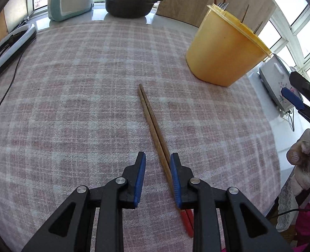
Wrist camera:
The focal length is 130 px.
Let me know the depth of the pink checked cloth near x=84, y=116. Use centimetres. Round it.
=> 14 cm
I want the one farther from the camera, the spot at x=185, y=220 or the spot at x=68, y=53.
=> the spot at x=68, y=53
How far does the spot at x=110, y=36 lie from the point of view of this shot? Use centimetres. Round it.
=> 22 cm
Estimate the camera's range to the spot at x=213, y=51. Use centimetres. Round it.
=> 17 cm
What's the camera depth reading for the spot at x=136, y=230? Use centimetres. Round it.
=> 11 cm
